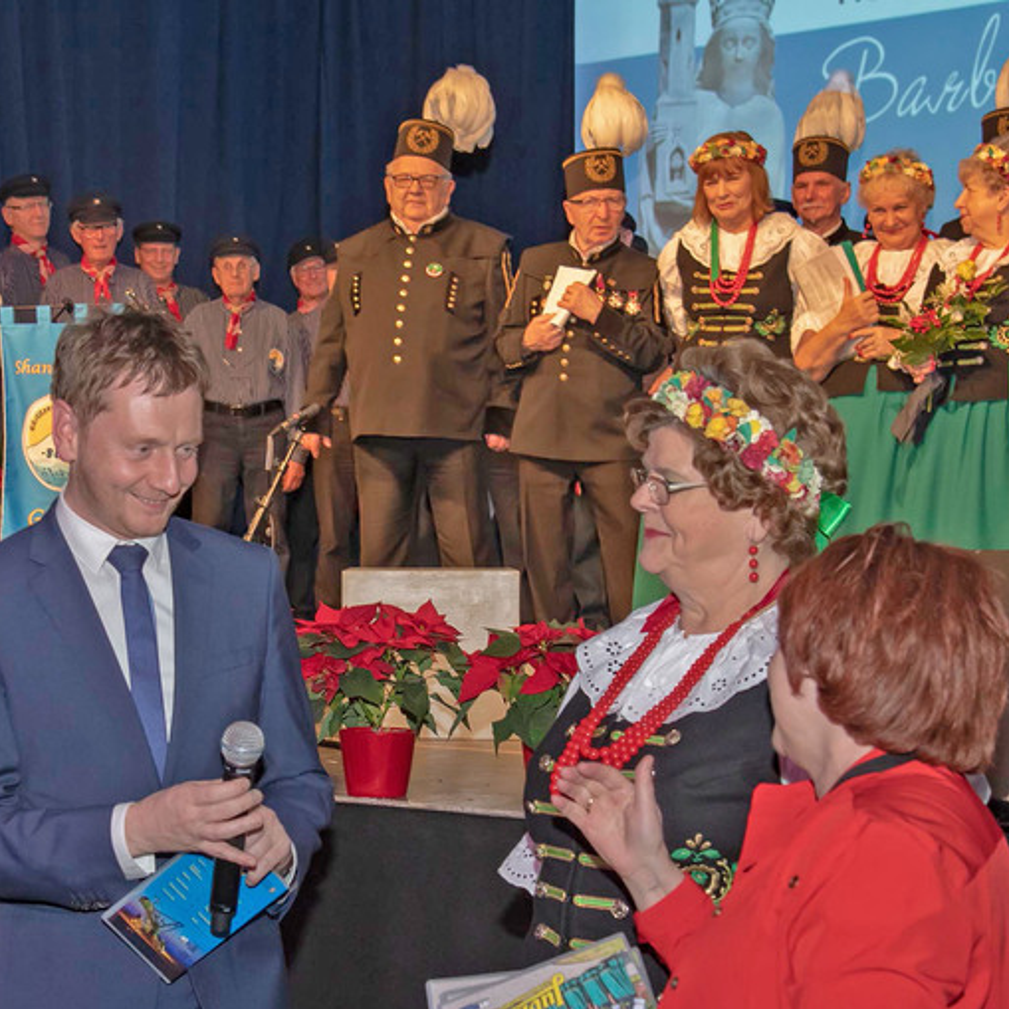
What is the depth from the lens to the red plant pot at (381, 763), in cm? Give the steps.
Edge pixels: (339, 749), (414, 749)
Actual span parallel to the image plane ≈ 13.5 cm
Apparent span = 414 − 339 = 75 px
Focal length ≈ 1550 px
Depth = focal length × actual span / apparent span = 1550 × 13.5 / 75 = 279.0 cm
